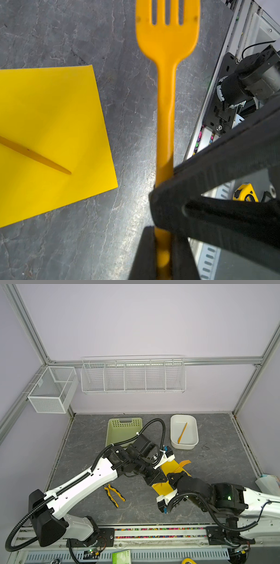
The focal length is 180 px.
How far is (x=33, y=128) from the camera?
0.29m

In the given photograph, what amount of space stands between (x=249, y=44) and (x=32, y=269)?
0.62 metres

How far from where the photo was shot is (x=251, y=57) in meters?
0.31

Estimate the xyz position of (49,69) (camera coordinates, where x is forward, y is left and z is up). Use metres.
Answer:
(0.306, 0.142, 0.106)

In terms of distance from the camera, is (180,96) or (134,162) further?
(180,96)

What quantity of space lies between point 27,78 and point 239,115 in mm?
428

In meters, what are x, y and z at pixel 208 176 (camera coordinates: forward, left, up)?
(0.067, -0.026, -0.013)

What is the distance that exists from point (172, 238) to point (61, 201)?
245mm

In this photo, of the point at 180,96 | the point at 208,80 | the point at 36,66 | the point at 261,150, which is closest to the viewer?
the point at 261,150

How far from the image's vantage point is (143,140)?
13.27 inches

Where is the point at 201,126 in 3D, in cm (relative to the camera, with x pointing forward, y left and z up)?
(37.9, -13.4, 2.7)

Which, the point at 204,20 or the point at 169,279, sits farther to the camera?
the point at 204,20

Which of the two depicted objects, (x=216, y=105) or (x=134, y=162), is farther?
(x=216, y=105)

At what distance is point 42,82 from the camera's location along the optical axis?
0.986 feet

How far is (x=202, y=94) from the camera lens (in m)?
0.39

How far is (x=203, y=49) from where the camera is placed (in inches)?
16.09

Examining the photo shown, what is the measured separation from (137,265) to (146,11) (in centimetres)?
10.5

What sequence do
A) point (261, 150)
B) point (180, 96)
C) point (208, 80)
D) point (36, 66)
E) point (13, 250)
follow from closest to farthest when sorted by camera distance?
point (261, 150), point (13, 250), point (36, 66), point (180, 96), point (208, 80)

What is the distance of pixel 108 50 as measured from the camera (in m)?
0.34

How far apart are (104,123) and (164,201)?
0.843ft

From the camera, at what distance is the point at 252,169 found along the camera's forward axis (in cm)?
5.9

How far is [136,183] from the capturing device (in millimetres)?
323

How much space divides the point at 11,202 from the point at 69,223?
0.08 meters
